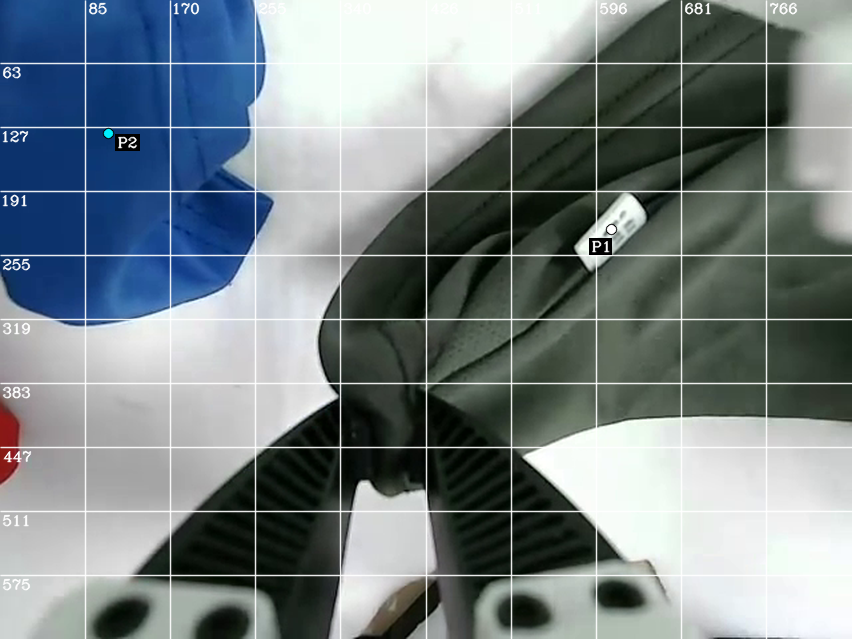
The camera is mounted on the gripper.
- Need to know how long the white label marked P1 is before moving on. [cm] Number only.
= 1.9
